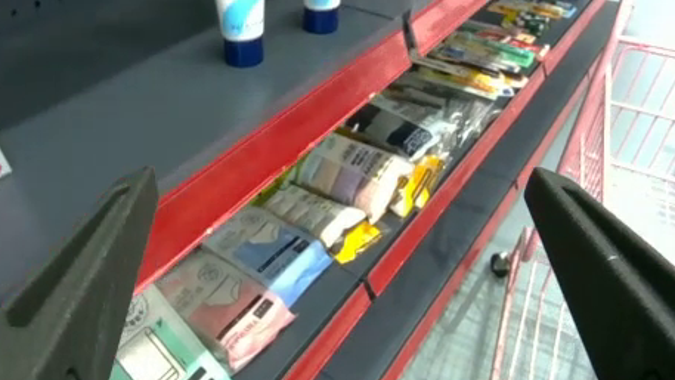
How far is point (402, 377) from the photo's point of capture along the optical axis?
1.176m

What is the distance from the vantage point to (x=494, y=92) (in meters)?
1.161

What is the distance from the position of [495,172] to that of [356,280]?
93.1cm

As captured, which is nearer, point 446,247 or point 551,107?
point 446,247

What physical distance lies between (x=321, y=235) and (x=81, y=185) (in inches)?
19.83

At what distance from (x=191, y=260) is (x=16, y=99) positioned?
0.408 metres

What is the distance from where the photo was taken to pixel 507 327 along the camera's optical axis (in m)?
1.290

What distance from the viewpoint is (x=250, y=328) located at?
2.138ft

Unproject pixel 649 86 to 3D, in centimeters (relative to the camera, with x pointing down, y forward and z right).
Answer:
(-46.7, 230.1, 140.7)

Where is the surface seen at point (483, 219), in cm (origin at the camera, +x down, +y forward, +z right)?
(8.5, 142.0, 41.5)

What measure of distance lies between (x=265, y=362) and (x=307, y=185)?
34.1 cm

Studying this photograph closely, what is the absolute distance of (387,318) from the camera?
3.811 feet

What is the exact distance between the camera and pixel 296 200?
84.5cm

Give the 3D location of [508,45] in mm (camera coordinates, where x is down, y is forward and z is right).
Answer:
(-375, 1297, 441)

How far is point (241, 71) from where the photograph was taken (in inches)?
15.74

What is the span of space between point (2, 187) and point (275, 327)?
443mm

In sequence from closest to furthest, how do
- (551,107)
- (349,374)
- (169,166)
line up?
(169,166) → (349,374) → (551,107)

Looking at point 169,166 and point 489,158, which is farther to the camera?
point 489,158

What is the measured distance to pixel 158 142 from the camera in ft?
1.059

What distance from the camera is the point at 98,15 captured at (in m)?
0.505

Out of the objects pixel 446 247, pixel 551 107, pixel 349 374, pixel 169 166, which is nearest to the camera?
pixel 169 166

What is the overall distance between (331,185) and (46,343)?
2.572 feet

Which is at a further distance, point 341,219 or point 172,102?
point 341,219
